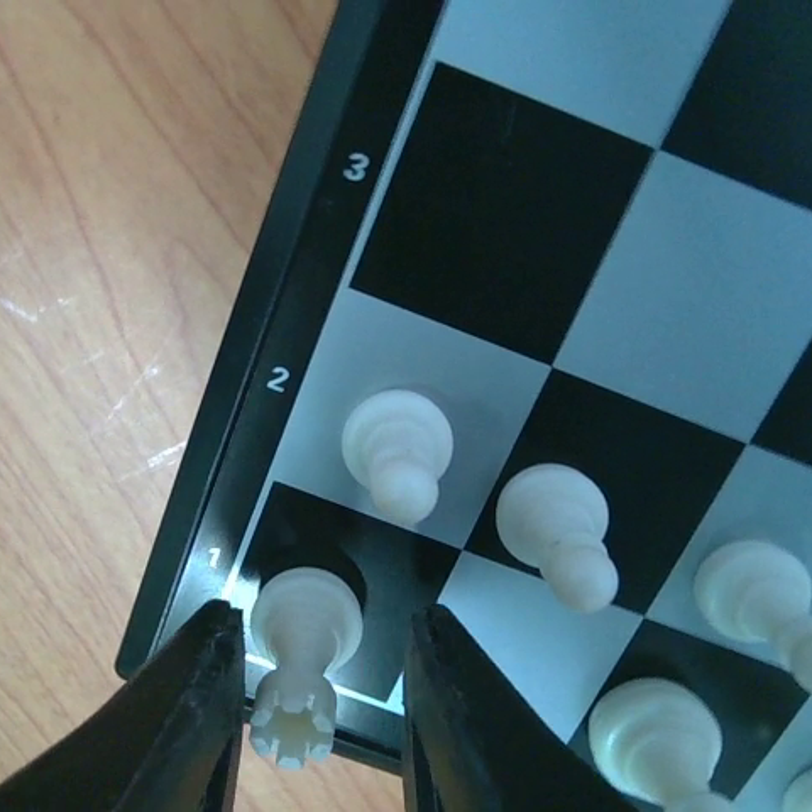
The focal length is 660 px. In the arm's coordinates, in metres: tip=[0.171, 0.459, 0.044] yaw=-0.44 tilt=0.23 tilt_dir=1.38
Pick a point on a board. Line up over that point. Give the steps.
Board: pixel (557, 219)
Where the gripper would land: (332, 628)
Gap right in the image ≈ 0.030 m
Gap up in the image ≈ 0.057 m
Image right, in the arm's axes = (cos(yaw), sin(yaw)) = (cos(-0.44), sin(-0.44)) = (0.905, -0.426)
Image up, in the arm's axes = (-sin(yaw), cos(yaw)) = (0.426, 0.905)
Move = gap right × image right + gap up × image up = 0.030 × (0.905, -0.426) + 0.057 × (0.426, 0.905) = (0.051, 0.039) m
New position = tip + move = (0.171, 0.459) + (0.051, 0.039) = (0.222, 0.498) m
Distance to move = √(0.051² + 0.039²) = 0.064 m
Already lined up (within 0.02 m)? 0.064 ≥ 0.02, so no
